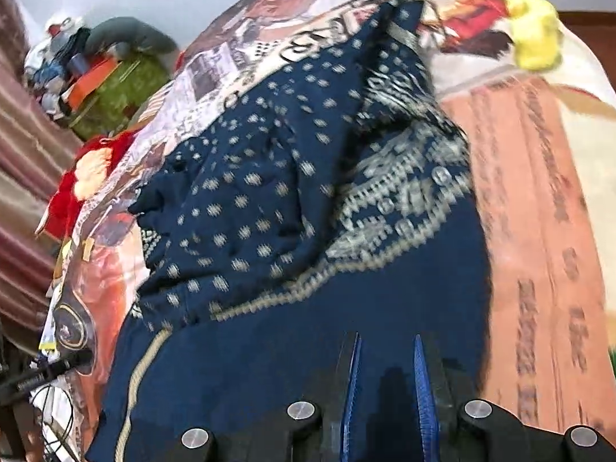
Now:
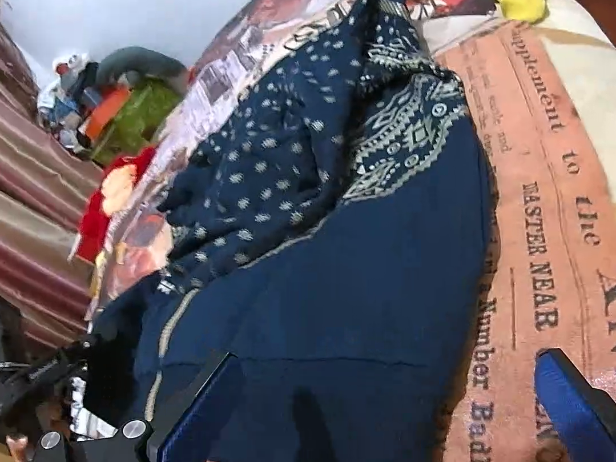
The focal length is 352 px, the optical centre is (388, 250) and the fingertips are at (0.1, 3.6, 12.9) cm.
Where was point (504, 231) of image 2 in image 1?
[496, 342]
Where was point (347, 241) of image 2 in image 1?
[330, 316]
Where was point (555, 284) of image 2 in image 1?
[538, 414]
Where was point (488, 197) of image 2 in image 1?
[484, 294]
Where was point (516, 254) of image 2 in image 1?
[505, 373]
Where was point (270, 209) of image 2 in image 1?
[248, 253]
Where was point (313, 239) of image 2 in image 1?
[293, 305]
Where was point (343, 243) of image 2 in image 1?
[325, 317]
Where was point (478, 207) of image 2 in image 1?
[472, 305]
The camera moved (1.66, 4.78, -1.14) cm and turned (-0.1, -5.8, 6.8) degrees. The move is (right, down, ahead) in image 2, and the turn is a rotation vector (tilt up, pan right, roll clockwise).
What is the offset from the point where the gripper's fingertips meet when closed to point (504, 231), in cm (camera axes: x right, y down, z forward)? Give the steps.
In image 1: (496, 342)
Lens distortion: small
Without the rotation = (496, 342) rotated by (0.1, 5.8, -6.8) degrees = (547, 329)
Disparity in y = 329 - 231 = 98 px
Pixels from centre = 329 - 250 = 79 px
Depth = (focal length × move down - pixels from centre × move ahead) / disparity = (352 × 4.78 - 79 × (-1.14)) / 98 = (1682.56 - (-90.06)) / 98 = 1772.62 / 98 = 18.1 cm
Right of the camera ≈ 6.2 cm
Down from the camera ≈ -1.0 cm
Offset = (right, down, depth) - fingertips = (6.2, -1.0, 18.1) - (0.1, 3.6, 12.9) = (6.1, -4.6, 5.2) cm
Between the fingers? no
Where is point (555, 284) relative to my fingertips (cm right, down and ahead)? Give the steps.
In image 1: (538, 414)
Lens distortion: too large to triangulate
Depth ≈ 13.4 cm
Right of the camera ≈ 7.0 cm
Down from the camera ≈ 1.4 cm
Offset = (right, down, depth) - fingertips = (7.0, 1.4, 13.4) - (0.1, 3.6, 12.9) = (6.9, -2.2, 0.5) cm
Between the fingers? no
